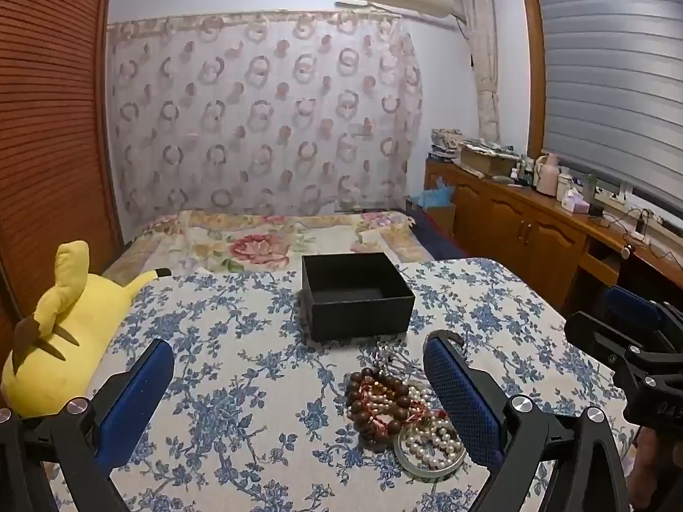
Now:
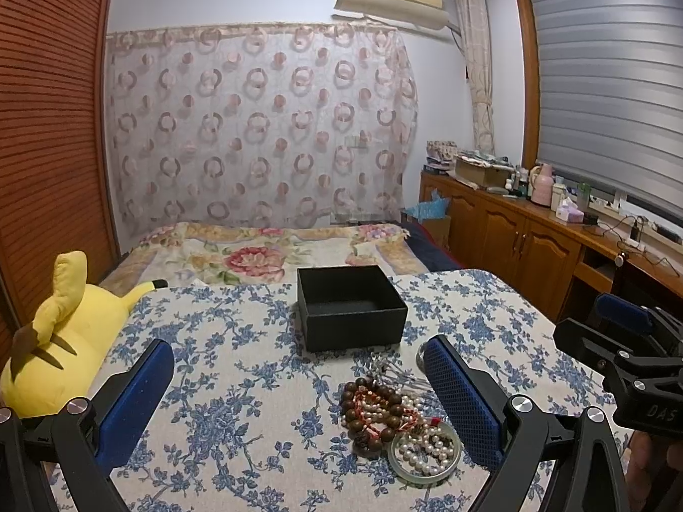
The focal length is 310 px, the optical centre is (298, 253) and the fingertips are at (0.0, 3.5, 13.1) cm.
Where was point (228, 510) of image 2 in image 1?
[230, 505]
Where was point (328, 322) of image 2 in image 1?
[334, 310]
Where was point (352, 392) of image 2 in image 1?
[357, 383]
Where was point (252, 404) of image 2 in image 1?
[256, 395]
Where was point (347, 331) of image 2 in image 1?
[353, 320]
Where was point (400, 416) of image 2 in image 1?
[407, 408]
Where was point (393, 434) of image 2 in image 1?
[400, 426]
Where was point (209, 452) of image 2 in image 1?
[212, 444]
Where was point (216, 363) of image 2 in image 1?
[219, 353]
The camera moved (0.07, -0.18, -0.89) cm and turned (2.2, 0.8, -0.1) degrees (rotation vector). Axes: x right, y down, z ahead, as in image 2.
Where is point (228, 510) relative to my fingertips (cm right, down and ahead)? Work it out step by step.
Same point in image 1: (230, 505)
Lens distortion: too large to triangulate
Estimated depth ≈ 18.0 cm
Right of the camera ≈ -5.7 cm
Down from the camera ≈ 20.9 cm
Offset = (right, down, depth) - fingertips = (-5.7, 20.9, 18.0) - (0.0, 3.5, 13.1) = (-5.7, 17.4, 4.9) cm
Would closing now pinch that exact spot? no
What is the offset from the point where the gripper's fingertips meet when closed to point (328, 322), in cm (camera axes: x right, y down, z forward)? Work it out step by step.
Same point in image 1: (334, 310)
Lens distortion: small
With the camera's turn undone = (334, 310) rotated by (-2.2, -0.8, 0.1) degrees = (330, 322)
Disparity in x = 330 - 328 = 2 px, too small to triangulate
Estimated depth ≈ 35.7 cm
Right of the camera ≈ 3.6 cm
Down from the camera ≈ 8.2 cm
Offset = (right, down, depth) - fingertips = (3.6, 8.2, 35.7) - (0.0, 3.5, 13.1) = (3.6, 4.7, 22.6) cm
Would closing now pinch that exact spot? no
